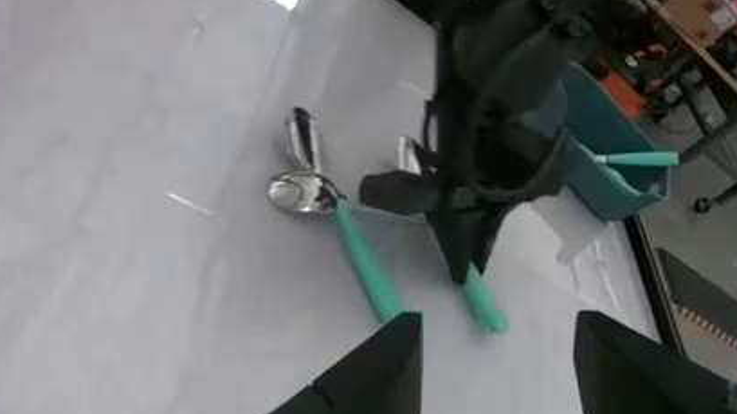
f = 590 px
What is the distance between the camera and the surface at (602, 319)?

96 mm or so.

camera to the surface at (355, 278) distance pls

Roughly 404 mm.

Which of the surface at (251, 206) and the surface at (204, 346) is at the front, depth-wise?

The surface at (204, 346) is in front.

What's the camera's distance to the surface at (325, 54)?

It's 544 mm away.

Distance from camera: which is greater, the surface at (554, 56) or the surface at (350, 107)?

The farther one is the surface at (350, 107).

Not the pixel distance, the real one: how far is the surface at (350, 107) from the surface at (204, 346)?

Around 270 mm.

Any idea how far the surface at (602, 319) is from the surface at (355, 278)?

The distance is about 313 mm.

